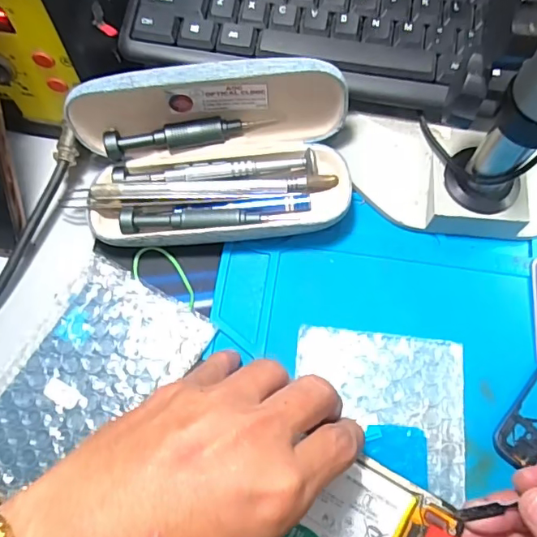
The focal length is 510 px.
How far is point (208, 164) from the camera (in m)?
0.26
